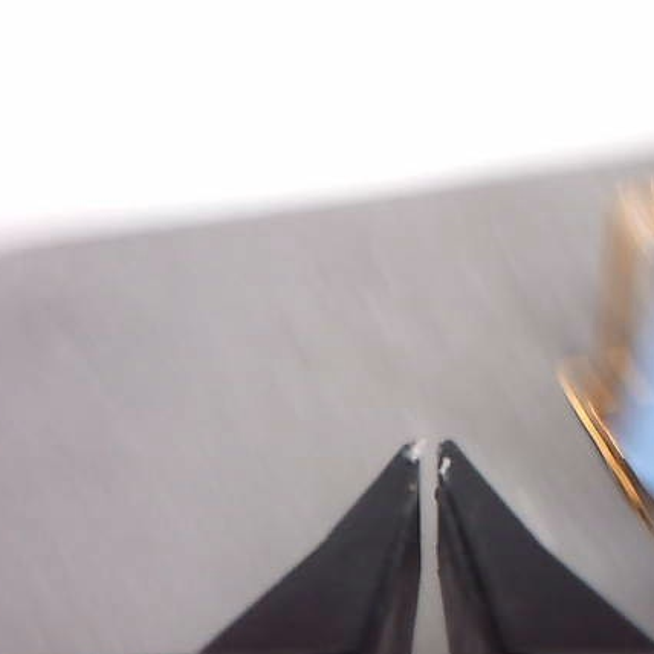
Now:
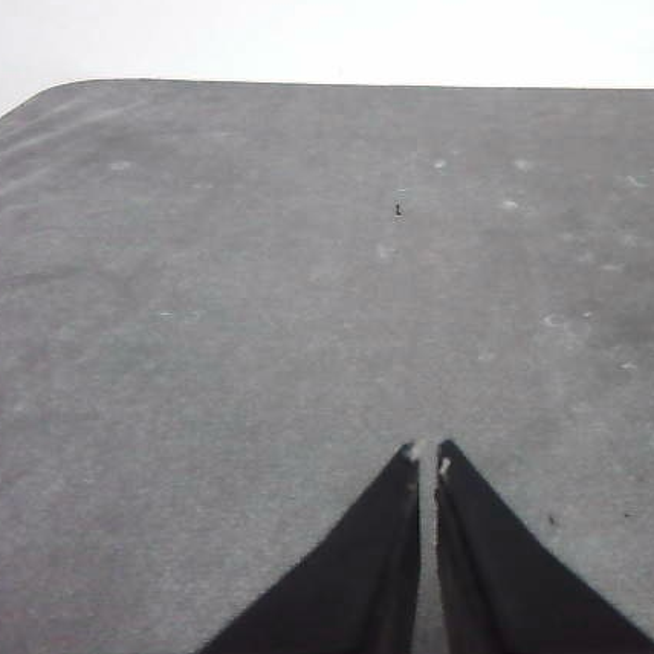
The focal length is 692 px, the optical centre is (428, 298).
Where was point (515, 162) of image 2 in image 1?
[384, 277]
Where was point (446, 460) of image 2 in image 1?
on the gripper
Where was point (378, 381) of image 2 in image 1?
[302, 516]
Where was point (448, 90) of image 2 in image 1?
[321, 203]
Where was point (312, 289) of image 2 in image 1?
[239, 441]
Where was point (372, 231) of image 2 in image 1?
[277, 373]
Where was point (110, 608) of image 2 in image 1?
out of view
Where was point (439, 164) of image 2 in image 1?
[322, 290]
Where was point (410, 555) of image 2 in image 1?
on the gripper
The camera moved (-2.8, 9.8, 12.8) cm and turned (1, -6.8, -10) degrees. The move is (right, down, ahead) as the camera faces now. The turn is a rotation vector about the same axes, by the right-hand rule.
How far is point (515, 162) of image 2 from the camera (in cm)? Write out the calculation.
In image 1: (384, 277)
Lens distortion: small
With the camera's turn undone = (384, 277) rotated by (-1, 6.8, 10) degrees = (469, 289)
Shift in y = 289 - 162 = 127 px
Pixels from centre = 289 - 298 = -9 px
Depth = (focal length * move down - pixels from centre * move ahead) / shift = (692 * 9.8 - (-9) * 12.8) / 127 = (6781.6 - (-115.2)) / 127 = 6896.8 / 127 = 54.3 cm
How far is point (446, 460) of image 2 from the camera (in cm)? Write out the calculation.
In image 1: it moves with the camera, so can't triangulate
Depth: about 11.1 cm
